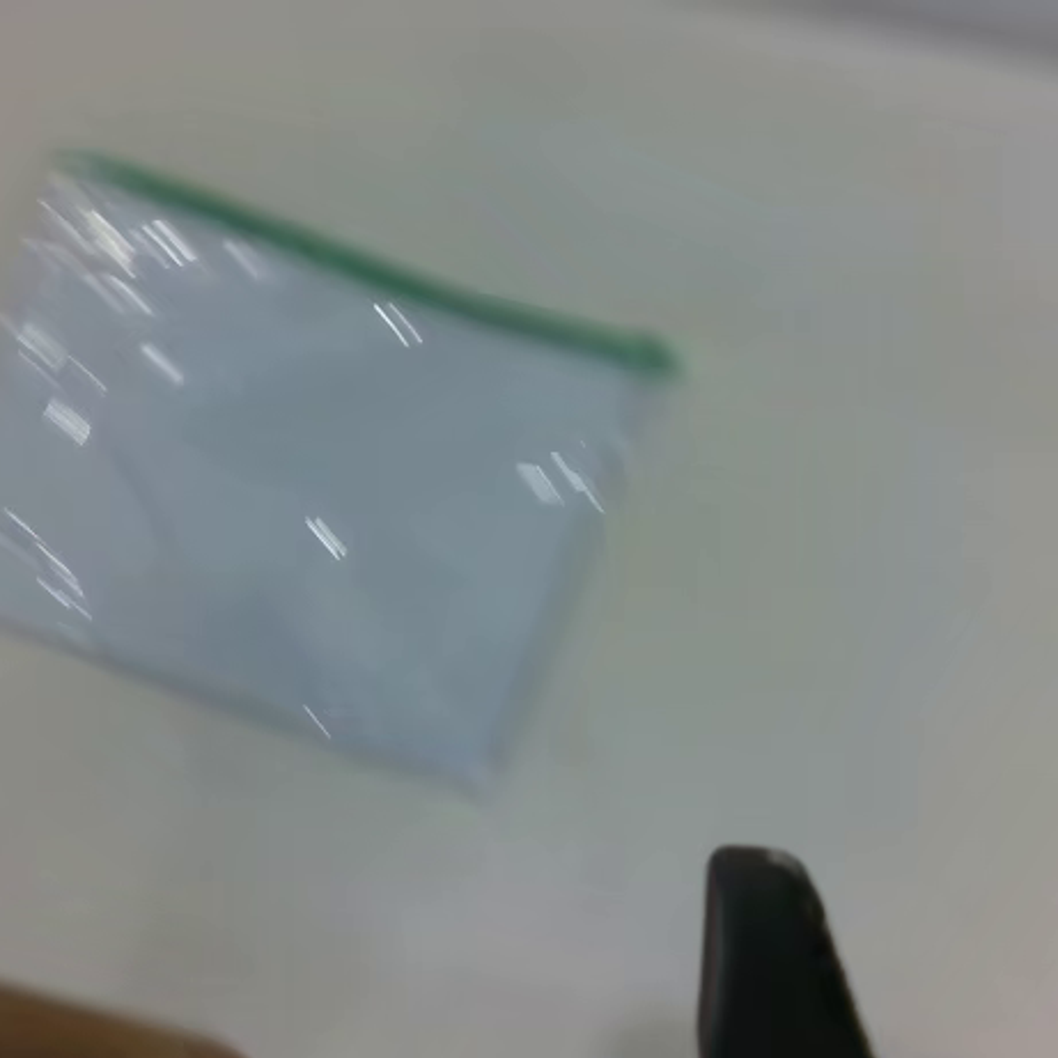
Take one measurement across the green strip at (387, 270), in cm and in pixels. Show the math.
Real size ~ 31.4 cm
Edges: (57, 162), (676, 365)
Size in the image = sqrt((676 - 57)**2 + (365 - 162)**2) = 651 px
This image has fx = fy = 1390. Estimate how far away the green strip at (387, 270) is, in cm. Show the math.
Distance from the camera = focal length * real size / size in the image = 1390 * 31.4 / 651 = 67.0 cm
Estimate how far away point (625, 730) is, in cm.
58.2
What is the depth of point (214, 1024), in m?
0.554
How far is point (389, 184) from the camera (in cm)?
67.0
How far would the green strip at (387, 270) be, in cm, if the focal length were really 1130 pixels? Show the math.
Distance from the camera = focal length * real size / size in the image = 1130 * 31.4 / 651 = 54.5 cm
